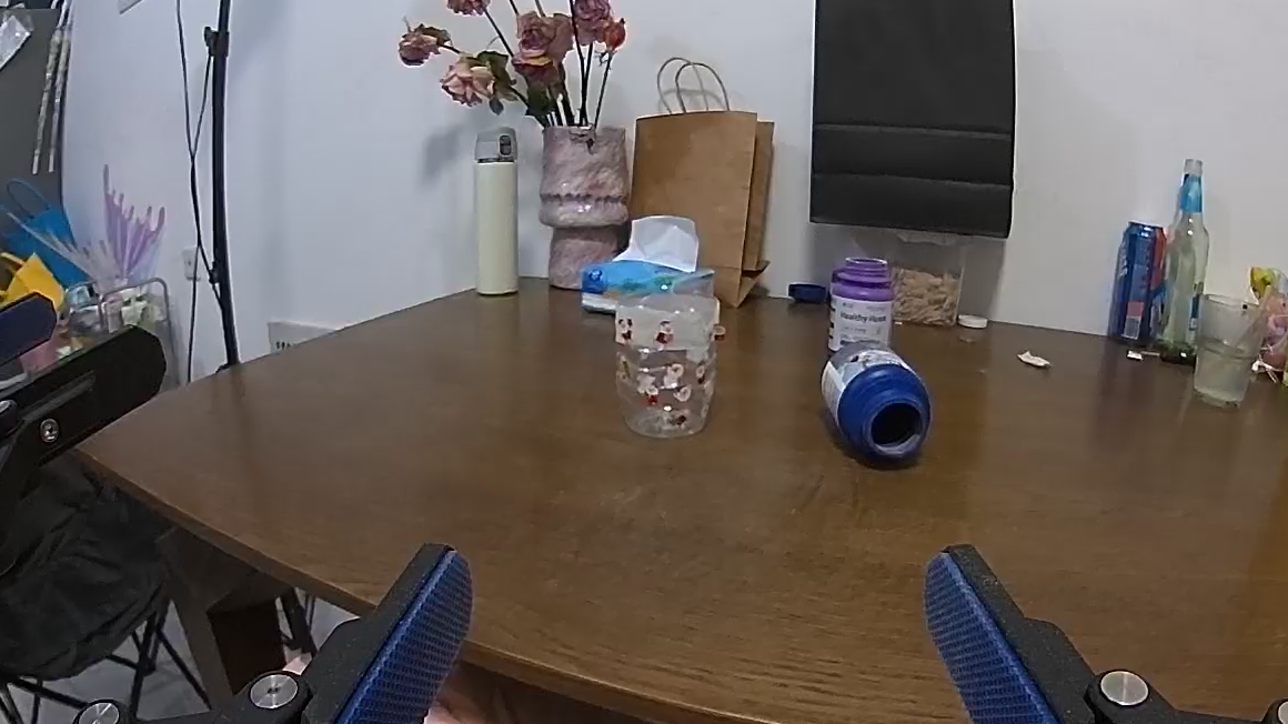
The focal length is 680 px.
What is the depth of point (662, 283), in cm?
76.6
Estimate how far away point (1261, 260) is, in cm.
73.7
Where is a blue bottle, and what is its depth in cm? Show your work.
Position in the image: (877, 403)
Endpoints: (836, 424), (921, 381)
Size in pixels = √((921 − 836)² + (424 − 381)²) = 95 px
Physical size ≈ 6.1 cm
Distance = focal length × physical size ÷ size in pixels = 680 × 6.1 ÷ 95 = 43.7 cm
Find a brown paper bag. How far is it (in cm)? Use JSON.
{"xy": [698, 162], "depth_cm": 90.7}
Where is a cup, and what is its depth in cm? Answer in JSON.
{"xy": [1229, 323], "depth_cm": 53.5}
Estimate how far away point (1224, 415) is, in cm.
52.6
